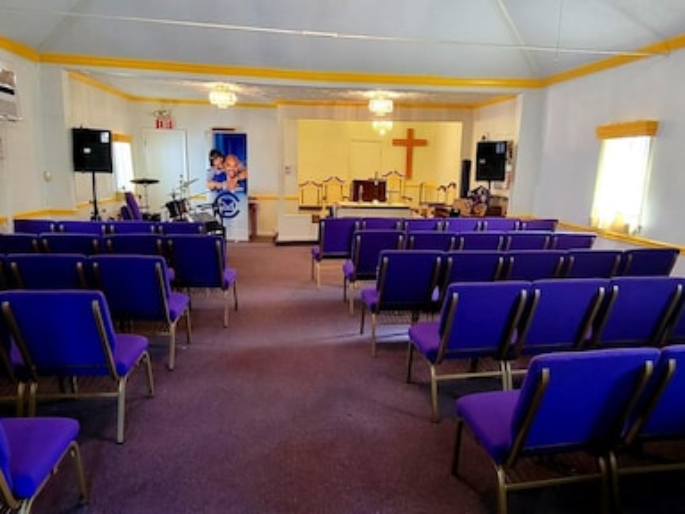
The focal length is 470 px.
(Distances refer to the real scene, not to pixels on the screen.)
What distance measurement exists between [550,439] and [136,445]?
6.96 feet

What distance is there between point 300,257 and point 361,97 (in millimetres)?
3150

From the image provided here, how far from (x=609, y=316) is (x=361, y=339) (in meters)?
2.10

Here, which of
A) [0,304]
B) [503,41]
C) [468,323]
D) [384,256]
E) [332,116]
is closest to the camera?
[0,304]

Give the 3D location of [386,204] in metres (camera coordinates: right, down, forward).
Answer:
(0.86, -1.02, 9.18)

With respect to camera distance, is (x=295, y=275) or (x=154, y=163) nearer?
(x=295, y=275)

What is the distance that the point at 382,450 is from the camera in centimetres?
258

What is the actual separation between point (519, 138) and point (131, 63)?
19.0ft

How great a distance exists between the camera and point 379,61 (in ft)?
22.3

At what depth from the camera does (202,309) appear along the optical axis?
5.11 metres

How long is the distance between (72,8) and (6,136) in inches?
65.4

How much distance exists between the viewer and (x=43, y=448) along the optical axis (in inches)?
70.8

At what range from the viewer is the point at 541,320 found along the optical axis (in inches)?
107

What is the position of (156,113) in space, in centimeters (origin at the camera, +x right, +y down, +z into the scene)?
(-372, -287, 950)

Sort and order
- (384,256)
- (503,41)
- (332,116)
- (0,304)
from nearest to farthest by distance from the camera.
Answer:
1. (0,304)
2. (384,256)
3. (503,41)
4. (332,116)

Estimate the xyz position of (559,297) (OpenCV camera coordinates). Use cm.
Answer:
(123, 23, 264)

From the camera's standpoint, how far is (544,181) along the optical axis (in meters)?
7.31

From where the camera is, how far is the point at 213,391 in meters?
3.24

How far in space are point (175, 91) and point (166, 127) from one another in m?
0.82

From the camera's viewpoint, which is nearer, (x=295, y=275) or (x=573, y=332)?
(x=573, y=332)

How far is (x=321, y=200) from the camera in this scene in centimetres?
1159

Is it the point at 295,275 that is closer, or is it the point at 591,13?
the point at 591,13

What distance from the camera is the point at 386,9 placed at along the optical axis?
6.05 m
